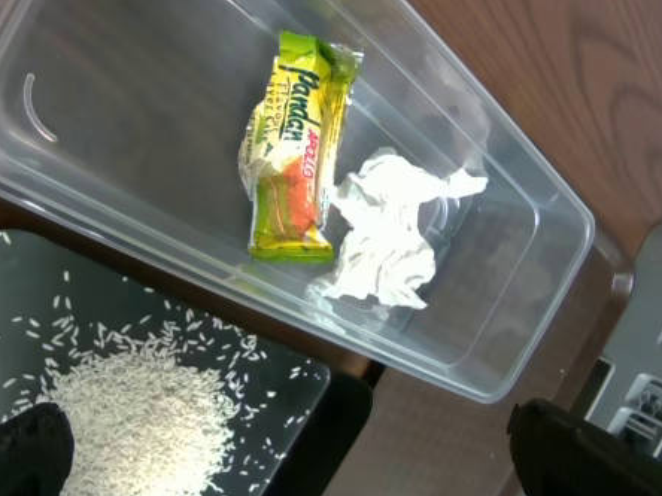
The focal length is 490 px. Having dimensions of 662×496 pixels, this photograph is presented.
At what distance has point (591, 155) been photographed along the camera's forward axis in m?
0.479

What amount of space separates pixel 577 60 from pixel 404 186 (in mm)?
240

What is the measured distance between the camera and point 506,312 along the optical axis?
32.3 centimetres

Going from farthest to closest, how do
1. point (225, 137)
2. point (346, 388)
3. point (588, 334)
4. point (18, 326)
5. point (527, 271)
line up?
1. point (588, 334)
2. point (346, 388)
3. point (527, 271)
4. point (225, 137)
5. point (18, 326)

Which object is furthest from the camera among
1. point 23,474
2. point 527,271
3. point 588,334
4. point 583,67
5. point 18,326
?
point 588,334

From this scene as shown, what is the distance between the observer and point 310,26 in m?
0.282

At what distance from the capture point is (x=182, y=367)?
11.52 inches

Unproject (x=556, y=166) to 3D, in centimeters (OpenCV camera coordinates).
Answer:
(20.1, -7.3, 45.3)

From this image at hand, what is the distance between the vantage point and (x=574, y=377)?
563 mm

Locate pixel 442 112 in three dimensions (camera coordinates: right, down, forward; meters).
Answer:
(0.063, -0.078, 0.287)

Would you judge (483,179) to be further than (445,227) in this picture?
No

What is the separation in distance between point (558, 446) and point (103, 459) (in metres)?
0.279

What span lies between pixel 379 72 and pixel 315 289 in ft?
0.462

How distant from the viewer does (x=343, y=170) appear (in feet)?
1.038

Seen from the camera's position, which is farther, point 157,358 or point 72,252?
point 157,358

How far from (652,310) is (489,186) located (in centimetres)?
34.2

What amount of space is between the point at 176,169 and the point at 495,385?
8.92 inches

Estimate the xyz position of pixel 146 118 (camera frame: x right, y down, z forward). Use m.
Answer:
(-0.096, -0.068, 0.245)

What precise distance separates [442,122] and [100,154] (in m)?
0.198

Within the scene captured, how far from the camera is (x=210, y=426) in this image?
1.037 ft

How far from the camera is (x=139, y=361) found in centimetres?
27.5

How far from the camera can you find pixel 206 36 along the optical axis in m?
0.253
